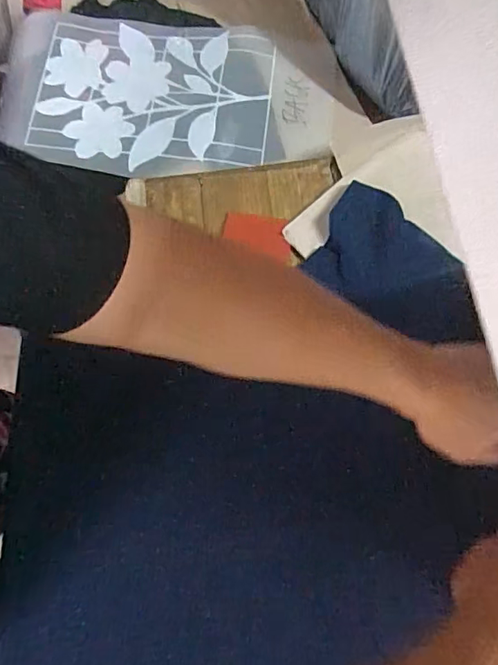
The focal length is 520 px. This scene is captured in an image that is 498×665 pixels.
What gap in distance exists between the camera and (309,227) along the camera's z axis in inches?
26.17

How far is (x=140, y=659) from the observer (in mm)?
584

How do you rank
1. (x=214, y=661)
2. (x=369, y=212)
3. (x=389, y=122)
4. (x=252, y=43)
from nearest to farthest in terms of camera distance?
(x=214, y=661) < (x=369, y=212) < (x=389, y=122) < (x=252, y=43)

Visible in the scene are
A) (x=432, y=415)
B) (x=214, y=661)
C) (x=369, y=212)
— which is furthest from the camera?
(x=369, y=212)

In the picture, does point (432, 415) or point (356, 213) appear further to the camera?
point (356, 213)

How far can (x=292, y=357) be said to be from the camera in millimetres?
366

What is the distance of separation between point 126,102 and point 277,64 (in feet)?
0.876

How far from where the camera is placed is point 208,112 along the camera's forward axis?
818 millimetres

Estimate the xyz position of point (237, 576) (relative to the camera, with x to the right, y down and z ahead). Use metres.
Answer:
(-0.010, 0.259, 0.598)

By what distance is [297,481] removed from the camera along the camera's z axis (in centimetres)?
60.2

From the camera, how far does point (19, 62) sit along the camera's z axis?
968 millimetres

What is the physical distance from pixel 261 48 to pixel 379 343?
2.263ft

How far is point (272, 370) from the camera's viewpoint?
1.219 ft

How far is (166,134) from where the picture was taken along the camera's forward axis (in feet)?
2.705

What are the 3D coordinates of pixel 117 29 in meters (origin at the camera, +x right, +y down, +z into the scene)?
(-0.238, -0.556, 0.899)

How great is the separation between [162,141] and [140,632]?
669 mm

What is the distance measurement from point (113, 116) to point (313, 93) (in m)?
0.343

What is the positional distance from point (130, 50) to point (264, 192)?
17.00 inches

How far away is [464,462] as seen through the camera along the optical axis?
0.442 m

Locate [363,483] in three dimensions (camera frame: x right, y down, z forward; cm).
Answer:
(12.7, 16.0, 58.3)

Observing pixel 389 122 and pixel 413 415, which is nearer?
pixel 413 415

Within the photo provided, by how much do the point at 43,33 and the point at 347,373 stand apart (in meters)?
0.899

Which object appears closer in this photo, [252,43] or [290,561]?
[290,561]
